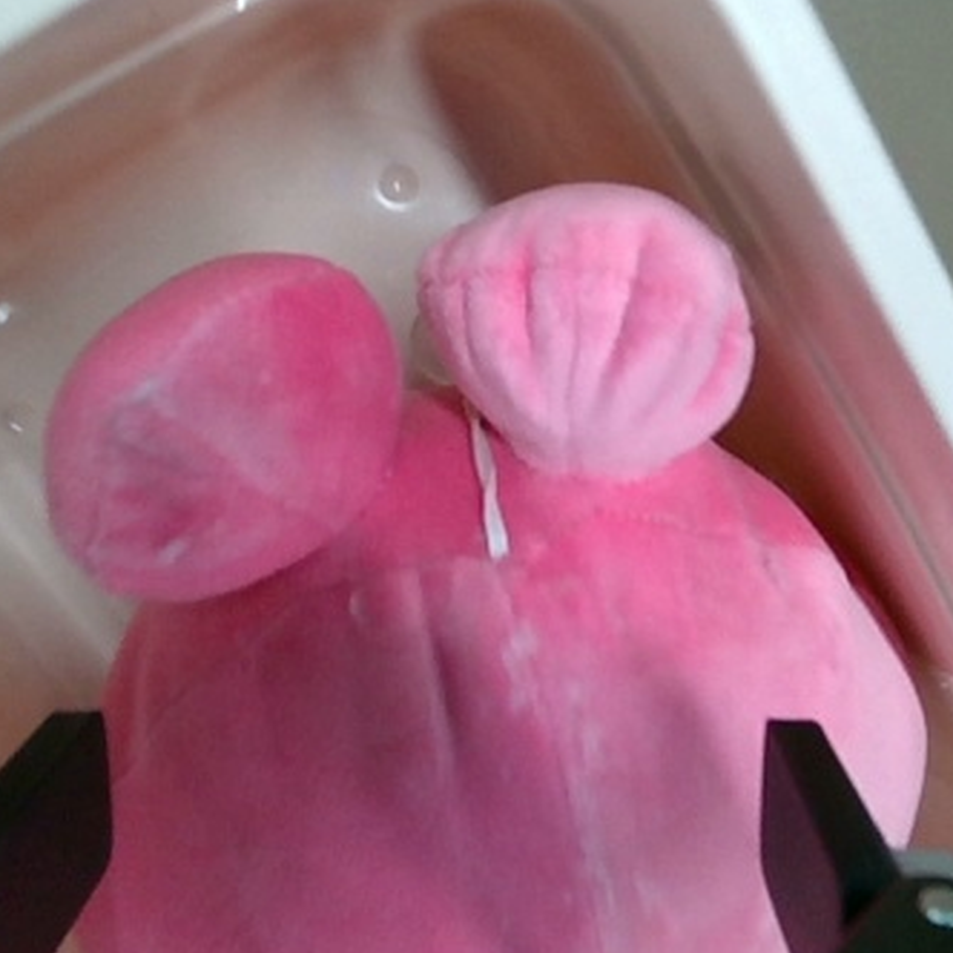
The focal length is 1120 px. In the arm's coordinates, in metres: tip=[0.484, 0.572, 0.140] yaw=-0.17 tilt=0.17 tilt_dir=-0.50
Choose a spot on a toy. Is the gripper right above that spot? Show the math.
Toy: pixel (466, 647)
Spot straight below the gripper: (440, 713)
Offset right in the image ≈ 0.005 m
Offset up in the image ≈ 0.009 m
Image right, in the arm's axes = (cos(yaw), sin(yaw)) = (cos(-0.17), sin(-0.17)) = (0.986, -0.169)
Image up, in the arm's axes = (-sin(yaw), cos(yaw)) = (0.169, 0.986)
Move = offset right × image right + offset up × image up = 0.005 × (0.986, -0.169) + 0.009 × (0.169, 0.986) = (0.006, 0.008) m
Target = tip + move = (0.484, 0.572) + (0.006, 0.008) = (0.490, 0.580) m
Distance to move = √(0.006² + 0.008²) = 0.010 m
Lined up (within 0.02 m)? 0.010 < 0.02, so yes
